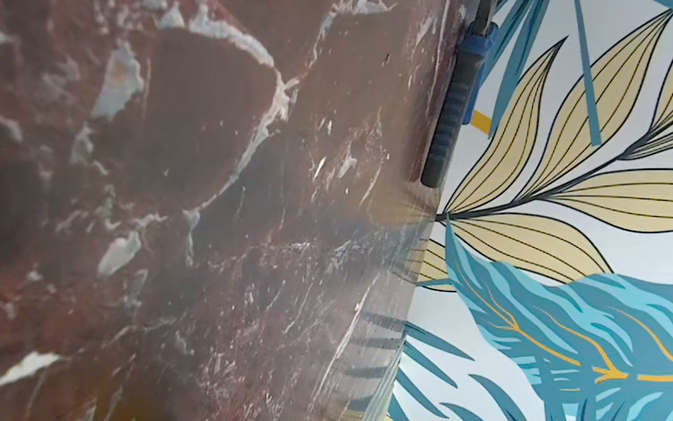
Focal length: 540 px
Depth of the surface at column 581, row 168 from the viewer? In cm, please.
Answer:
Approximately 70.5 cm.
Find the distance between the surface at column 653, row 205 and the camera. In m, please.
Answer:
Approximately 0.690 m.
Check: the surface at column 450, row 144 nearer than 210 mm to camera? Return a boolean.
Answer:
False
